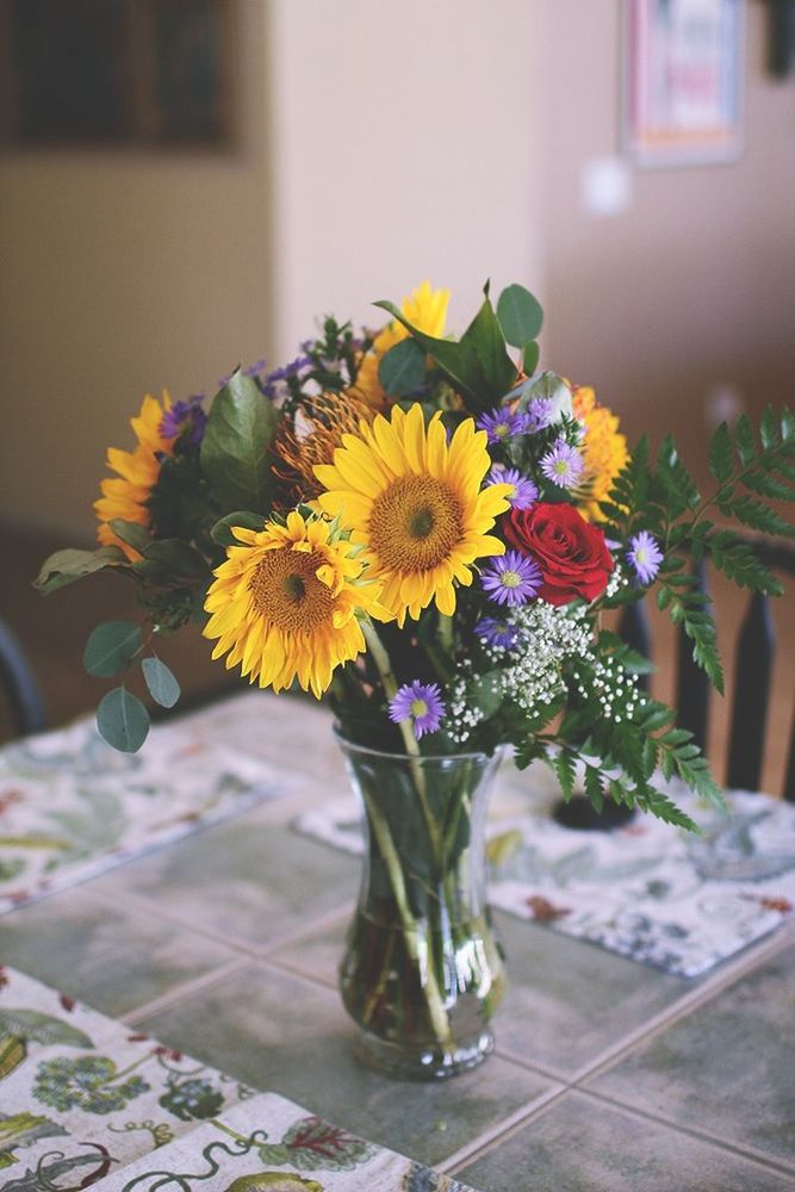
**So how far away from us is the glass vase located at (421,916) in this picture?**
About 1.46 m

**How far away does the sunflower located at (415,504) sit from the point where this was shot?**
About 1.33 m

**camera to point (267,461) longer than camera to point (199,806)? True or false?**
False

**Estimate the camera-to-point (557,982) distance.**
About 1.60 m

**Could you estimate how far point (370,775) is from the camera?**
About 1.45 m

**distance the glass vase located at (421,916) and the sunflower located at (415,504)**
About 0.29 m

